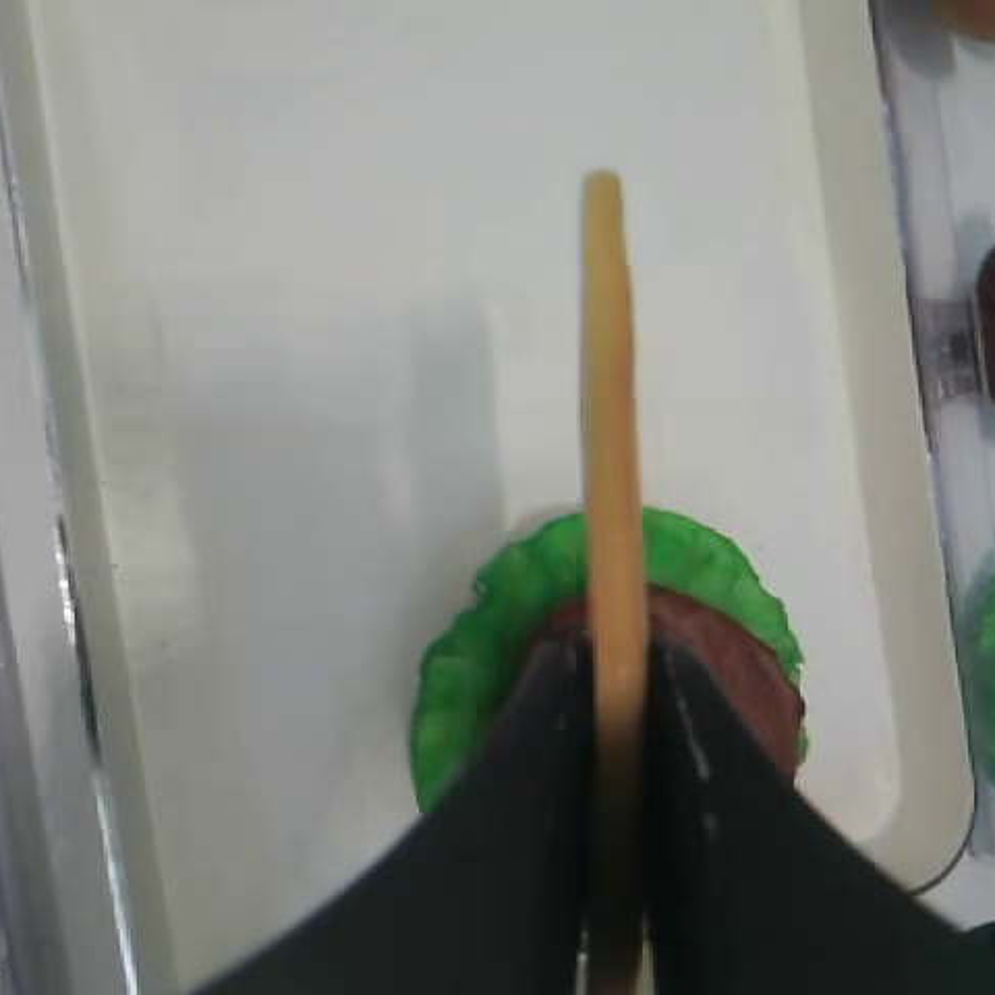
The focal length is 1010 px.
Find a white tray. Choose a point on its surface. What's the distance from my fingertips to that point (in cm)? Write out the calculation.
Where the fingertips would meet: at (620, 687), depth ~ 12.1 cm
White tray: at (303, 208), depth ~ 26.7 cm
Forward = object depth - fingertip depth = 26.7 - 12.1 = 14.6 cm
Right of the fingertips ~ -8.2 cm
Down from the fingertips ~ -9.2 cm
Distance = sqrt(forward**2 + right**2 + down**2) = sqrt(14.6**2 + (-8.2)**2 + (-9.2)**2) = 19.1 cm
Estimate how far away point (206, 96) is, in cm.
25.8
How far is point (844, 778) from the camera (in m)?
0.34
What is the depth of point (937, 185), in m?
0.37
